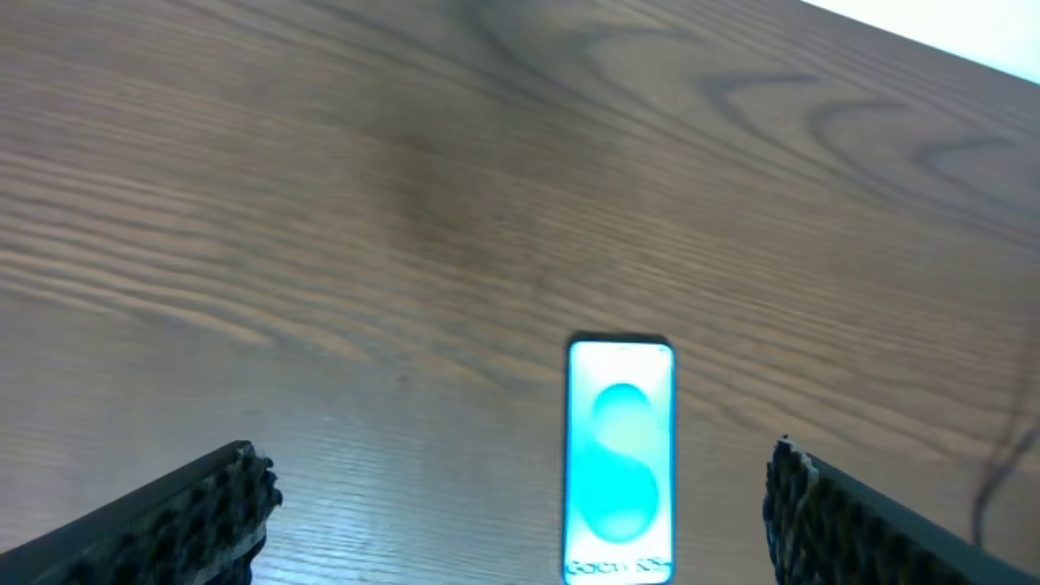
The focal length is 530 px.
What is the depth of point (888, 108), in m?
0.441
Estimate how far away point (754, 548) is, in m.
0.366
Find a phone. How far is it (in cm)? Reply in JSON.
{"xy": [619, 387], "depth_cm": 35.1}
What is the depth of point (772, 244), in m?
0.400
